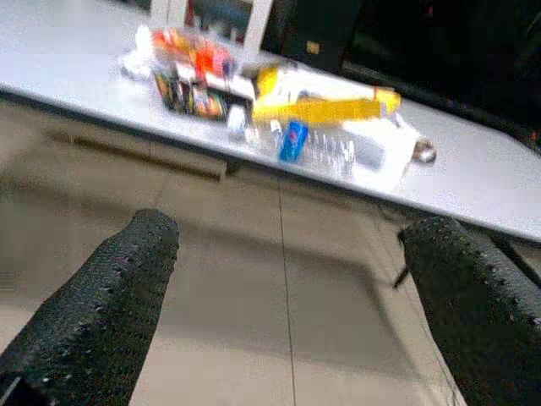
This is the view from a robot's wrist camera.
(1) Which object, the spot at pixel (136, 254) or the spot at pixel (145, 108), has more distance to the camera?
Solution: I think the spot at pixel (145, 108).
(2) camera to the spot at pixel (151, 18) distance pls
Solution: Roughly 0.882 meters from the viewpoint.
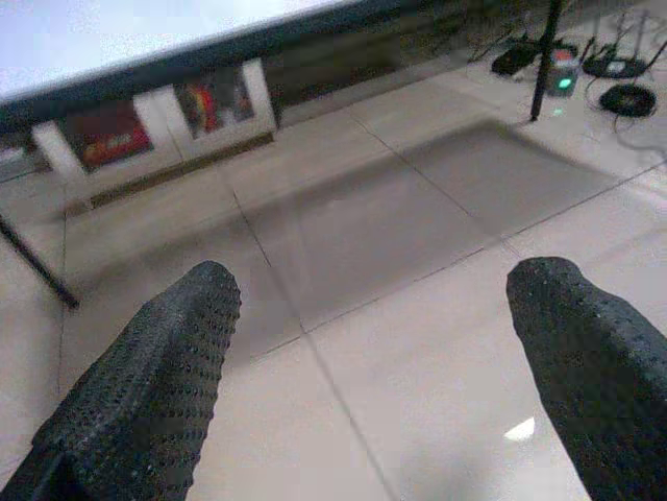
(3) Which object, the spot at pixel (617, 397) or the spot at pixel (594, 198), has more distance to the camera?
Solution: I think the spot at pixel (594, 198).
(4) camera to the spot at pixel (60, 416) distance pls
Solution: Roughly 0.058 meters from the viewpoint.
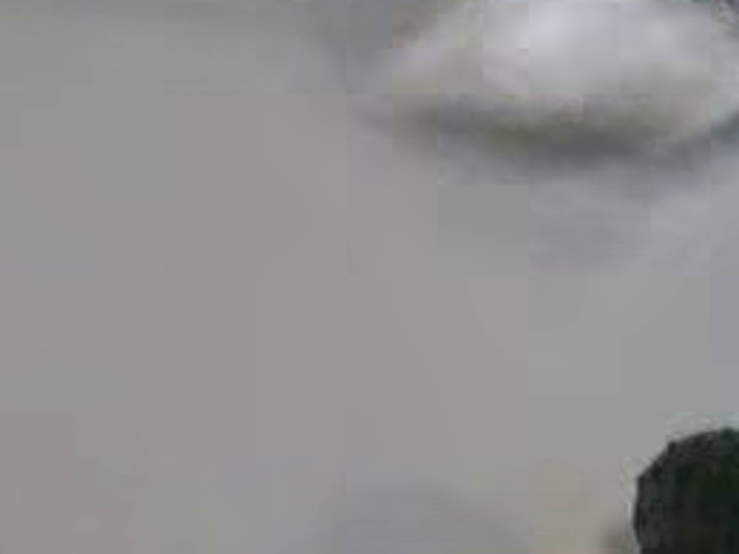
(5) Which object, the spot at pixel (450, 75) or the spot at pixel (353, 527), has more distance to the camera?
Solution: I think the spot at pixel (450, 75).
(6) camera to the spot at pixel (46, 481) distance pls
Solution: Roughly 0.118 meters from the viewpoint.
